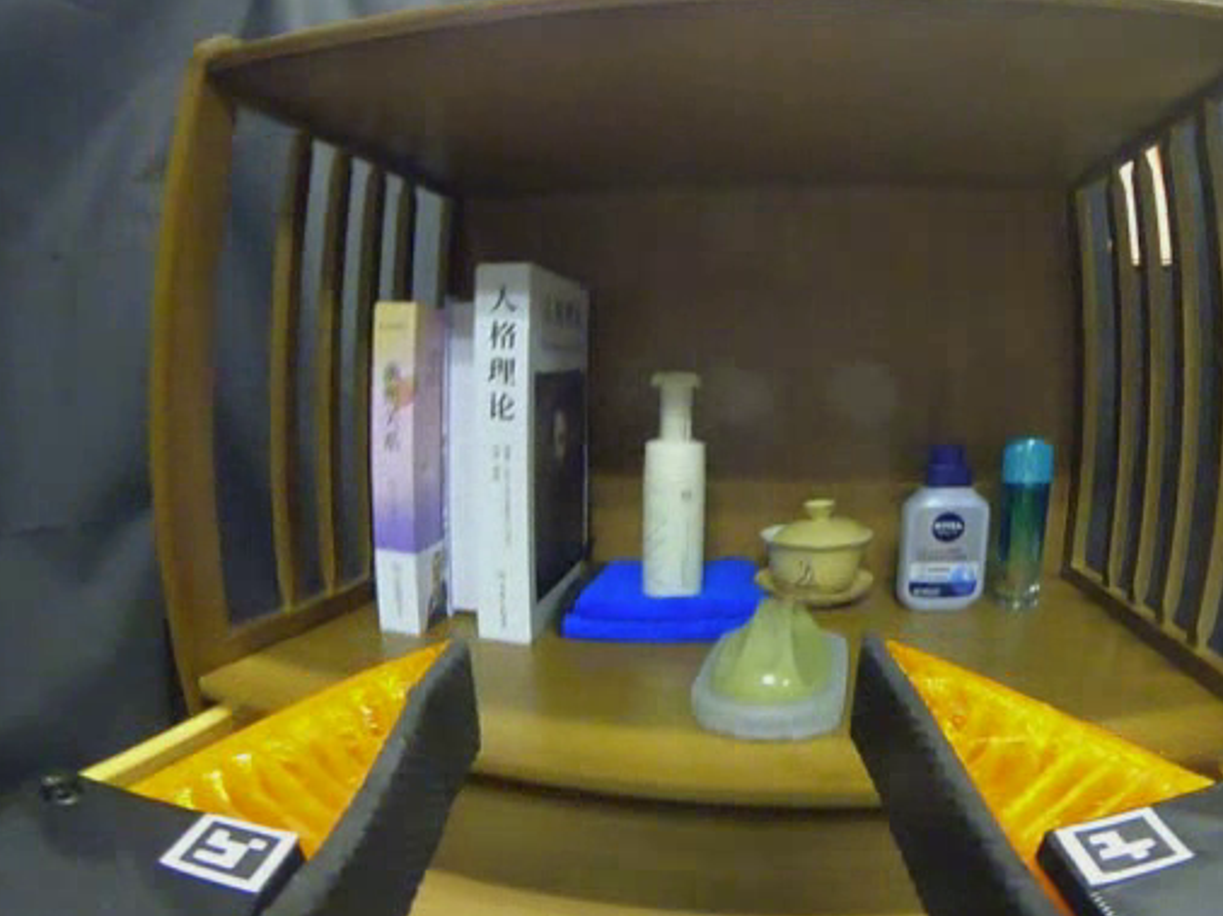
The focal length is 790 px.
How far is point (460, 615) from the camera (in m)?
0.488
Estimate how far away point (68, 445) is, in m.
0.686
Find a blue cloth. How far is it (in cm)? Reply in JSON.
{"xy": [610, 615], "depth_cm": 46.5}
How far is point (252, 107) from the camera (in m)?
0.400
